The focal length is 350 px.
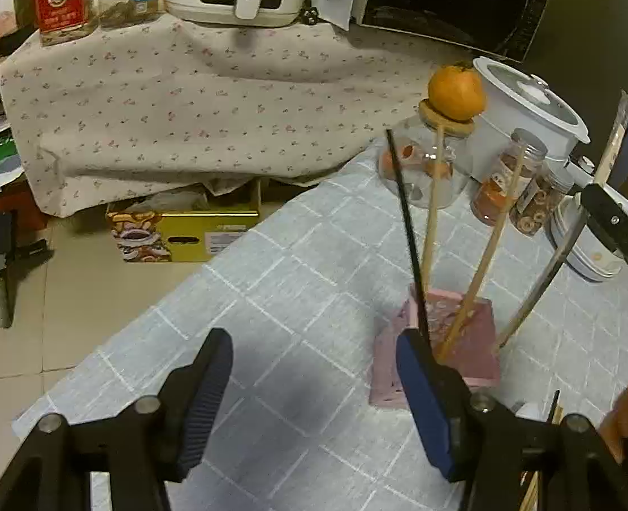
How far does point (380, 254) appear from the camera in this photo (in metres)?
0.405

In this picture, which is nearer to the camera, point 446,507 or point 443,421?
point 443,421

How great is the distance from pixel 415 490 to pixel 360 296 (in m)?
0.205

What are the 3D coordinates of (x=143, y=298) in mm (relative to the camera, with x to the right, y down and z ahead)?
(-312, 80, 582)

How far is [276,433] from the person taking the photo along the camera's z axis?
26.3 cm

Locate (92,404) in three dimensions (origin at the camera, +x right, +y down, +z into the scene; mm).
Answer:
(-192, 131, 238)

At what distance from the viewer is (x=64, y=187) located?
0.491 metres

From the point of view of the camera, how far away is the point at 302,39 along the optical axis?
19.20 inches

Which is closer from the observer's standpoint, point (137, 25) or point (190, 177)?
point (137, 25)

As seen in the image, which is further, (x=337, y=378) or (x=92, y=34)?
(x=92, y=34)

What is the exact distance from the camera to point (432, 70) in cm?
61.4

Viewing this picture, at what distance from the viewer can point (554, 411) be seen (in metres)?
0.305

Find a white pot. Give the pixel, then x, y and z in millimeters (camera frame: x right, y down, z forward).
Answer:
(525, 118), at (310, -198, 411)

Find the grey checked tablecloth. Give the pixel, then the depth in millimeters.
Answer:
(284, 300), 344 millimeters

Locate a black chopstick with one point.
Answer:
(408,231)

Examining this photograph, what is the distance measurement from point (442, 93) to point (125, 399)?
1.569 ft

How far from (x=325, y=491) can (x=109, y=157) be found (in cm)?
55.0

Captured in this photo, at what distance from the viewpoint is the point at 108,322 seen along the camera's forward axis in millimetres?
538

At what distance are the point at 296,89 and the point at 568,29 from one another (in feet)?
2.418

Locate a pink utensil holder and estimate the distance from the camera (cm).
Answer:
(464, 345), 27.4 cm

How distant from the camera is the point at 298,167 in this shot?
0.626m
